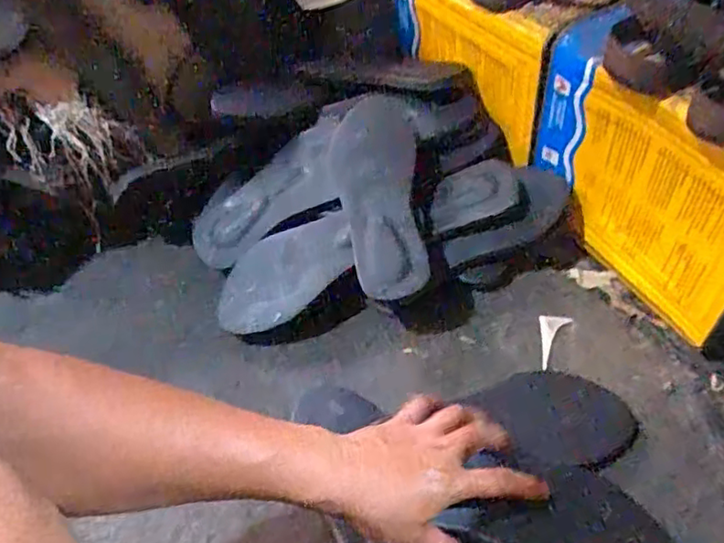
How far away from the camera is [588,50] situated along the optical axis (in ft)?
1.864

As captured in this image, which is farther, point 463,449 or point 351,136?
point 351,136

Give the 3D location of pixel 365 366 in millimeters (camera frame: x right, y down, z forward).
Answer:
(3, 98, 645)

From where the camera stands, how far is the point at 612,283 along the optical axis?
2.182 feet

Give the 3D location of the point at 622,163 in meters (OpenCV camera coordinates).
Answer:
(0.248, -0.103, 0.596)

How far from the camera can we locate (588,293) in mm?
669

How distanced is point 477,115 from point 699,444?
1.315 ft

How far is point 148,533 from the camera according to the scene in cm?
54.5

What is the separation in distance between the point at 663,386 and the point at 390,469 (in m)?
0.308

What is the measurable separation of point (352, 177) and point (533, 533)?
0.382 meters

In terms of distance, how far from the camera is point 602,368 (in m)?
0.609

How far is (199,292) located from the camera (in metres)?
0.691

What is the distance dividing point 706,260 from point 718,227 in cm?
4.0

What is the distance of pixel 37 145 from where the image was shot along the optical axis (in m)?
0.676

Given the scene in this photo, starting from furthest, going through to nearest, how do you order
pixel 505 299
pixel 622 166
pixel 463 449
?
pixel 505 299
pixel 622 166
pixel 463 449

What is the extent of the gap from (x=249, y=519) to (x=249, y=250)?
28.0 cm

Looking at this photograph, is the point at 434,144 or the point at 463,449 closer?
the point at 463,449

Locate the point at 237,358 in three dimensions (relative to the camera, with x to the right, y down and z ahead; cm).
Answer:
(-13.1, 9.2, 65.9)

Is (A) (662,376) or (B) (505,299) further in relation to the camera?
(B) (505,299)

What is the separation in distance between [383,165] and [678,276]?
0.313 m

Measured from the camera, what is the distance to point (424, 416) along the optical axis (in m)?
0.497

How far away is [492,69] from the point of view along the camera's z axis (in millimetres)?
688

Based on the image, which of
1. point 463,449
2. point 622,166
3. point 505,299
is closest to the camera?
point 463,449
